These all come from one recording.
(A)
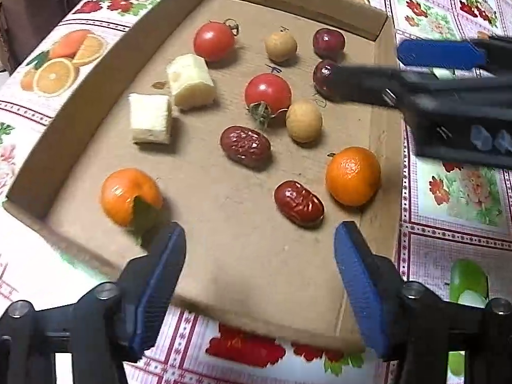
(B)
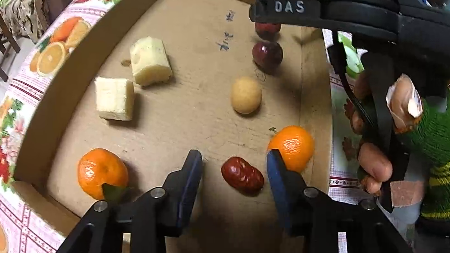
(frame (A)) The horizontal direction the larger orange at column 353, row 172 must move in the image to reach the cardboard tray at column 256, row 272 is left.
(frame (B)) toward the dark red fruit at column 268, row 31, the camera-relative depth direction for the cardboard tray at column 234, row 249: farther
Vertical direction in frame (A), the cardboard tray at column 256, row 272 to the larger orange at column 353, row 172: up.
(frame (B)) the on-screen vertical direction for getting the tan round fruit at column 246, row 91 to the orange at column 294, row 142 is down
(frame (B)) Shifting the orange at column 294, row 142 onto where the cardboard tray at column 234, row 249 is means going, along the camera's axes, 0.041 m to the left, 0.076 m down and 0.015 m back.
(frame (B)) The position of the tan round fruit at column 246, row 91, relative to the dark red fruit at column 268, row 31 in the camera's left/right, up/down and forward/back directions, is 0.028 m to the left, 0.070 m down and 0.058 m back.
